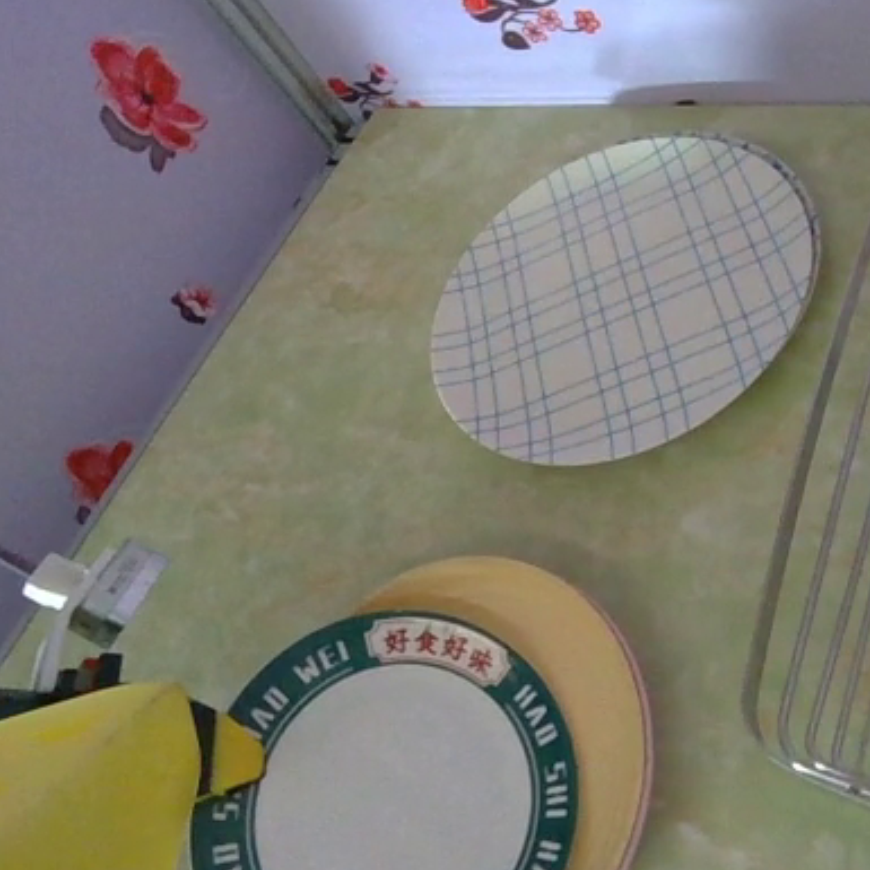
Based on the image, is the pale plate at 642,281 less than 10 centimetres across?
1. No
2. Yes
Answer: 1
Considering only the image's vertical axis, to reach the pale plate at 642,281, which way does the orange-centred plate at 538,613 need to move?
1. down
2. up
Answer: 2
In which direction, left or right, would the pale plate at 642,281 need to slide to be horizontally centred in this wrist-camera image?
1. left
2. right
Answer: 1
